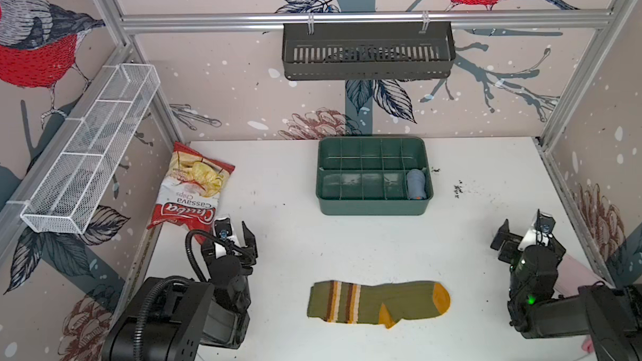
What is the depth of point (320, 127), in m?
1.235
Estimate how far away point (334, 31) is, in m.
0.950
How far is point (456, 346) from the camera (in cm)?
84.6
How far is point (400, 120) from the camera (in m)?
1.215
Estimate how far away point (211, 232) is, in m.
0.870
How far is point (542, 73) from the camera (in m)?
1.079
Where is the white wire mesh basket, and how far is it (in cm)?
(129, 88), 93.4 cm
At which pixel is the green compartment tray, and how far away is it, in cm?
(357, 175), 110.8 cm
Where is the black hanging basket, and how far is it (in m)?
(312, 50), 0.953 m
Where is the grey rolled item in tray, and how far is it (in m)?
(416, 181), 1.044 m
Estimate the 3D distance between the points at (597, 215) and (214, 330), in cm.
98.2
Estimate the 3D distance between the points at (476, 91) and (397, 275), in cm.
59.1
